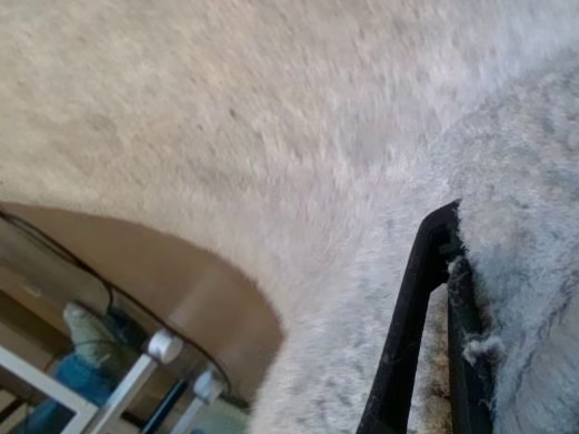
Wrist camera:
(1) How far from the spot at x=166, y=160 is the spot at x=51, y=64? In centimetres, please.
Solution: about 9.0 centimetres
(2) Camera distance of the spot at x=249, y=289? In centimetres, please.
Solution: about 70.5 centimetres
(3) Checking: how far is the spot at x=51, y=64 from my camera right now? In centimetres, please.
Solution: about 49.3 centimetres
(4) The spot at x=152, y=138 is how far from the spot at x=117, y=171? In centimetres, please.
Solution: about 12.2 centimetres
